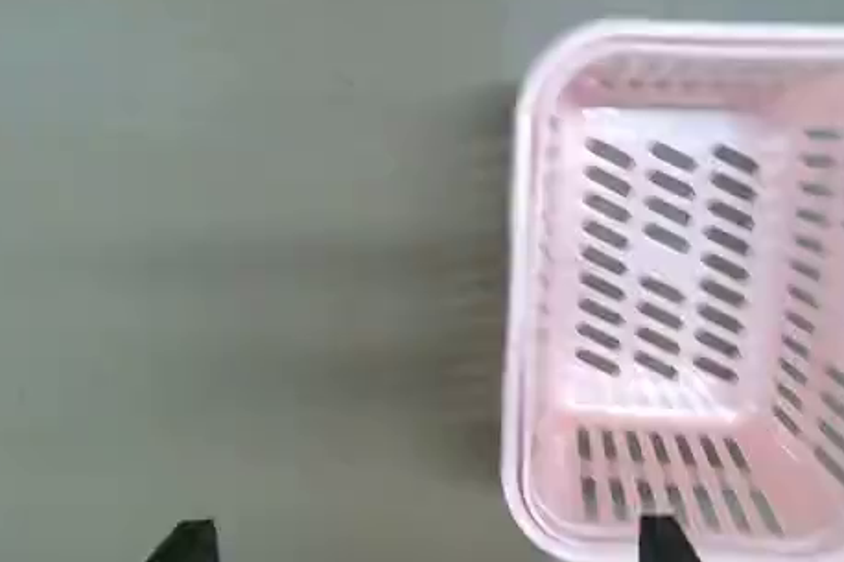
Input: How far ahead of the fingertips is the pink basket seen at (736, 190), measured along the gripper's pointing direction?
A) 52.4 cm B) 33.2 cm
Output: B
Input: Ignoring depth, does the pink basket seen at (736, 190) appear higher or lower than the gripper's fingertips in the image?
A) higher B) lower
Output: A
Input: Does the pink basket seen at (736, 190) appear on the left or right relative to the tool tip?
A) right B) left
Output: A
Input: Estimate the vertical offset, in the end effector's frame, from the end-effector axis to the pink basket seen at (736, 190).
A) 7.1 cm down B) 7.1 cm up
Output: B
